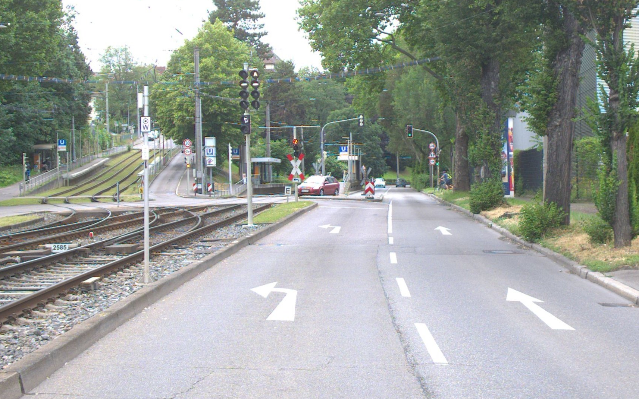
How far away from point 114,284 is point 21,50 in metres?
59.4

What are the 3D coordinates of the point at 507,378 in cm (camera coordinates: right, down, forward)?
(150, 142, 1023)

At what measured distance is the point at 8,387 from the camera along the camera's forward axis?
26.9 ft

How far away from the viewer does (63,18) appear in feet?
254

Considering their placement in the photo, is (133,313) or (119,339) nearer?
(119,339)

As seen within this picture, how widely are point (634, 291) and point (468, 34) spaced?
2906 cm

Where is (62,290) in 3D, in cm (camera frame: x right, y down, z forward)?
(-372, 130, 1847)

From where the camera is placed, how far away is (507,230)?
1422 inches

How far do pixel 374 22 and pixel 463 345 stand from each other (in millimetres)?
54628

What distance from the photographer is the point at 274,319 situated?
45.9 feet

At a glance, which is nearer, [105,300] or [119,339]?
[119,339]

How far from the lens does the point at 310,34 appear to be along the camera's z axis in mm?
69353

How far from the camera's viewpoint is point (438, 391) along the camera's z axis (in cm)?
935

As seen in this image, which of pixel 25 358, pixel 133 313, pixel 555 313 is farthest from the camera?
pixel 555 313

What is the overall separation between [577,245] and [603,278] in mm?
6043

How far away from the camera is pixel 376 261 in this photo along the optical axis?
942 inches

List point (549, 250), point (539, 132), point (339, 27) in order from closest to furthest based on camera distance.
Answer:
point (549, 250)
point (539, 132)
point (339, 27)

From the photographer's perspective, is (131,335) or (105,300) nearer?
(131,335)

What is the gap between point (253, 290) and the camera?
1760 cm

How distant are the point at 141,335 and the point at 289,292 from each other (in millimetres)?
5350

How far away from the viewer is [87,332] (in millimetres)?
11311

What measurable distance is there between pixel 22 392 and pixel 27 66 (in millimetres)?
70376

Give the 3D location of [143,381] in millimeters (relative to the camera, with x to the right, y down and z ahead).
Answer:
(-1316, 1355, 9569)
